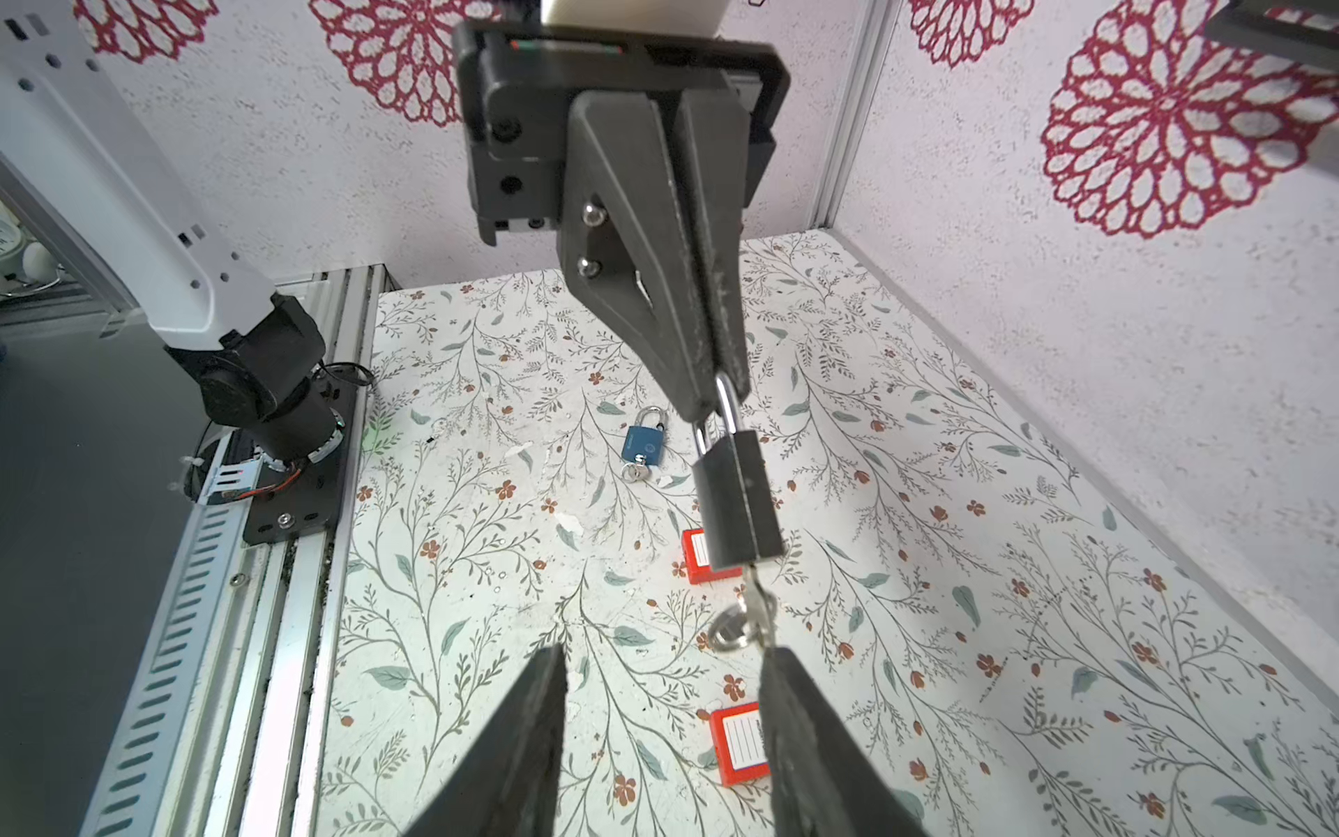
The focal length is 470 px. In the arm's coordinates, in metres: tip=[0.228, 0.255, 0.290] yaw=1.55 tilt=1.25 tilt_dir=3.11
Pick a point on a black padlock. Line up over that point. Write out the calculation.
Black padlock: at (736, 500)
Going straight down, the gripper lands at: (640, 826)
Offset right in the image: about 0.017 m
Offset up in the image: about 0.031 m
Image right, in the arm's axes = (cos(yaw), sin(yaw)) = (cos(1.55), sin(1.55)) = (0.021, 1.000)
Image up, in the arm's axes = (-sin(yaw), cos(yaw)) = (-1.000, 0.021)
Move = offset right * image right + offset up * image up = 0.017 * (0.021, 1.000) + 0.031 * (-1.000, 0.021) = (-0.031, 0.018) m
Goal = tip + move = (0.228, 0.255) + (-0.031, 0.018) = (0.197, 0.273) m
Distance to move = sqrt((-0.031)^2 + 0.018^2) = 0.036 m
Lined up already (within 0.02 m)? 0.036 >= 0.02, so no
